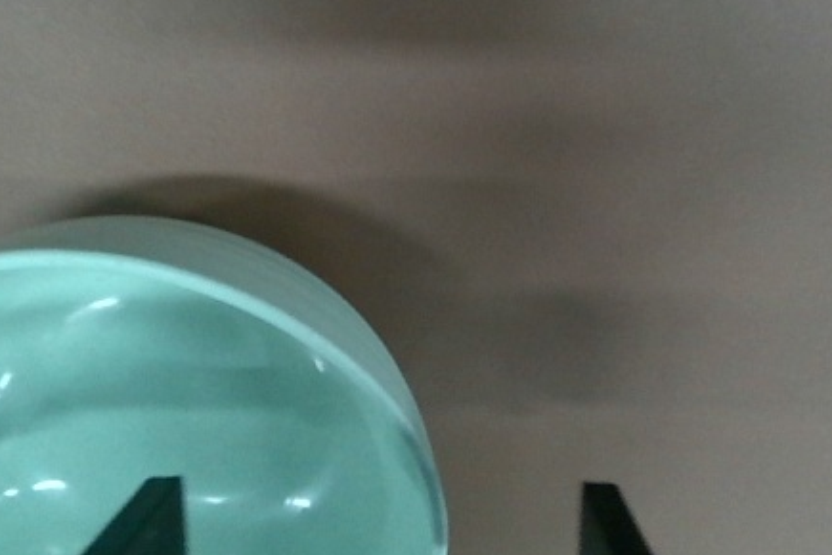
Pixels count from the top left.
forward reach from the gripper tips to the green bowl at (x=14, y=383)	0.8 inches
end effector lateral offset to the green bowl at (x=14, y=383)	left: 3.7 inches
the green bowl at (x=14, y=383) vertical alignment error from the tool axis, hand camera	up: 0.8 inches
